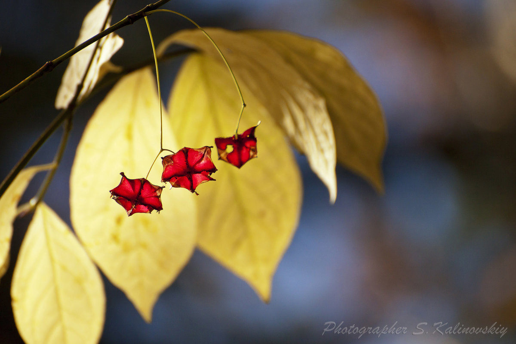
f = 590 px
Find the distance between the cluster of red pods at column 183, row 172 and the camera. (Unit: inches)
6.0 inches
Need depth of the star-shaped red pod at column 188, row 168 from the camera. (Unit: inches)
6.0 inches
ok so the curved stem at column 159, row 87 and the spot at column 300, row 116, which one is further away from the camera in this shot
The spot at column 300, row 116
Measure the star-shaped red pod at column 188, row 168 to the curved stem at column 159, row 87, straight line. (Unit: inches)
0.9 inches
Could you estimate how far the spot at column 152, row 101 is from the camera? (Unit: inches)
8.8 inches
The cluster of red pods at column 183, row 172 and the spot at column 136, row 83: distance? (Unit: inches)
3.4 inches
